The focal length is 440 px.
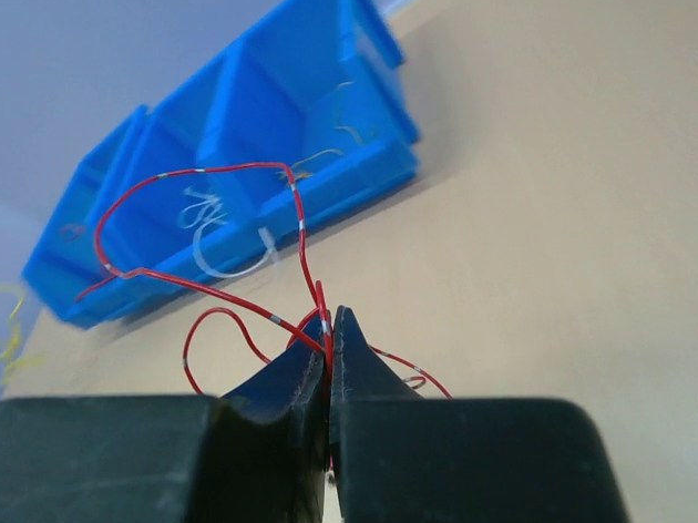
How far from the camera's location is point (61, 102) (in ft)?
2.21

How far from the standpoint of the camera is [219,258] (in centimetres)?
41.8

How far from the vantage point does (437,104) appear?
40.3cm

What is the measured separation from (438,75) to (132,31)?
0.44m

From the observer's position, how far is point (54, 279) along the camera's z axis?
0.52 m

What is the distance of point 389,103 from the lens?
1.103ft

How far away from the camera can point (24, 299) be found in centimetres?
80.9

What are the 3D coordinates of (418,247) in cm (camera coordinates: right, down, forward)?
(5.2, -1.0, 32.9)

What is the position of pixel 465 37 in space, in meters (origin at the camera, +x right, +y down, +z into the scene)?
(0.116, -0.223, 0.432)

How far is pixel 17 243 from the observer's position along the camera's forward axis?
2.754ft

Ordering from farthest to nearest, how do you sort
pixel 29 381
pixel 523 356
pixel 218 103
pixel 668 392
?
pixel 29 381 > pixel 218 103 > pixel 523 356 > pixel 668 392

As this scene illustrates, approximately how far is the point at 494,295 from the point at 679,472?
123 millimetres

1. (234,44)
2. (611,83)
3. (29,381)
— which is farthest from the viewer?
(29,381)

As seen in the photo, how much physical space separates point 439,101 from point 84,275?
1.551 feet

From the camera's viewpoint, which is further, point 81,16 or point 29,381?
point 29,381

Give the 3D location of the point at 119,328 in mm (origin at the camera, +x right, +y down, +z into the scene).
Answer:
(-291, 85, 552)

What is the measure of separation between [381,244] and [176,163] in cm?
33.5

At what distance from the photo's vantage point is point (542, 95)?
13.10 inches

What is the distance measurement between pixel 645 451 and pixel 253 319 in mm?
305

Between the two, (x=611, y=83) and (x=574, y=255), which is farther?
(x=611, y=83)

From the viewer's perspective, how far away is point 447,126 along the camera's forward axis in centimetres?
37.9

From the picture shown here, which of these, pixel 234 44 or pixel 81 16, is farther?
pixel 81 16

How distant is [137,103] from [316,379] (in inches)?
28.58
